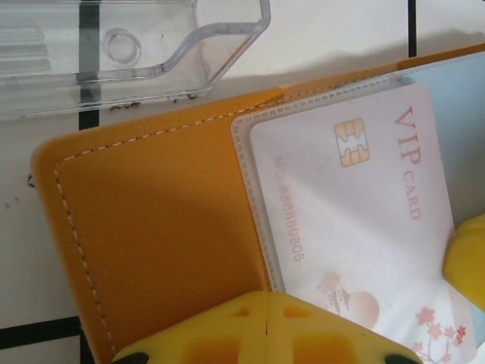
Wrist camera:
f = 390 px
Question: you're the gripper. is the card at (360,218) less than 0.07m from your fingertips? Yes or no?
Answer: Yes.

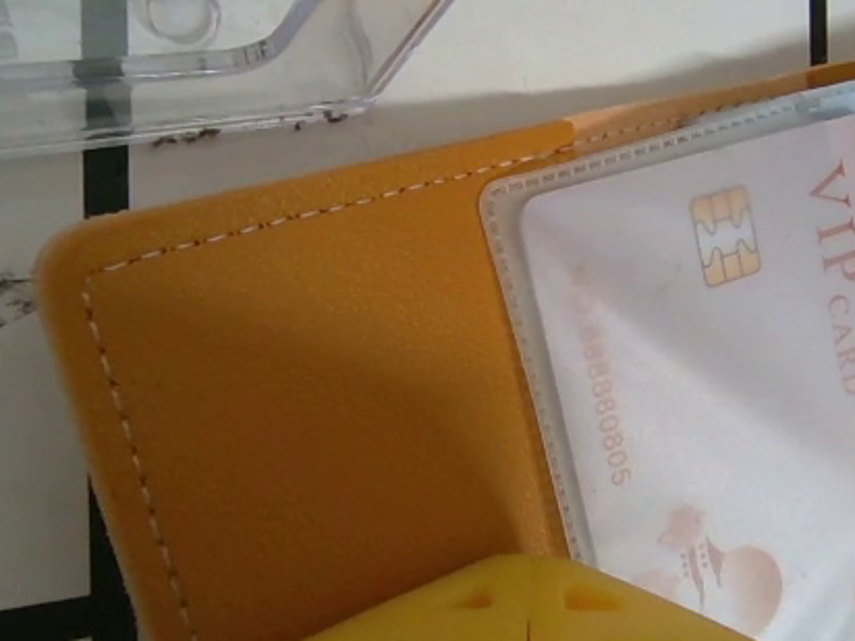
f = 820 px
Question: you're the gripper. is the whitish credit card at (750,399) less than 0.07m from your fingertips? Yes or no?
Answer: Yes.

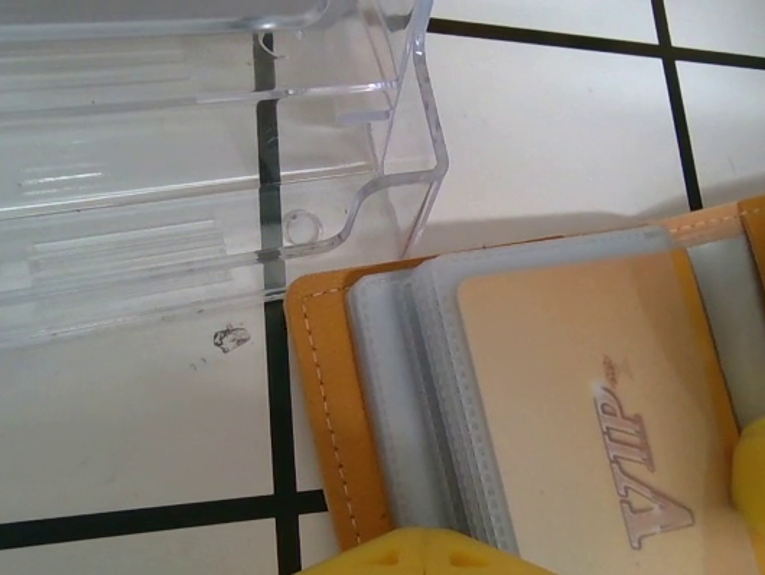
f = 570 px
Question: you're the gripper. is the leather less than 0.09m from your fingertips? Yes or no?
Answer: Yes.

